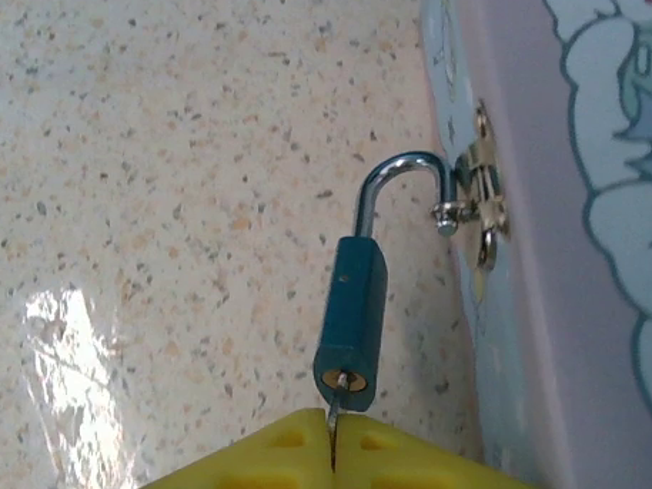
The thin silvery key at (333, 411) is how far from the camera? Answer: about 3.6 in
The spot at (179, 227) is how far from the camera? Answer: about 6.1 in
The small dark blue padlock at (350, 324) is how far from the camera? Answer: about 3.4 in
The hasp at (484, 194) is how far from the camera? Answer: about 3.4 in
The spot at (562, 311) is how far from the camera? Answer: about 2.7 in
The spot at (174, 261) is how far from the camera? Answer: about 6.0 in
